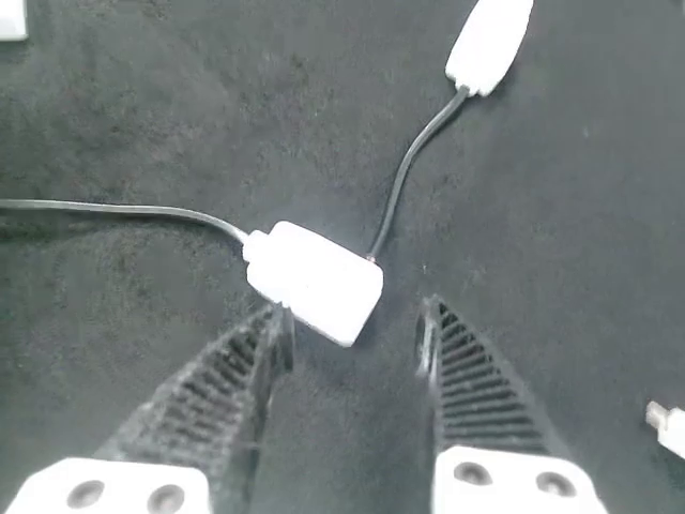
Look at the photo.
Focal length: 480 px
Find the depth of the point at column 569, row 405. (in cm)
21.2cm or so.

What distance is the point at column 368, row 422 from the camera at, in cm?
19.4cm, roughly.

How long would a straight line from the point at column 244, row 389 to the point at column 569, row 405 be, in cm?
~17.0cm

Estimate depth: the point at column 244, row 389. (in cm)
It's roughly 9.9cm from the lens.

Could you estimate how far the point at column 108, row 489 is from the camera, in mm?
Looks like 72mm.

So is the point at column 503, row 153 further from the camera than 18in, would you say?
No.

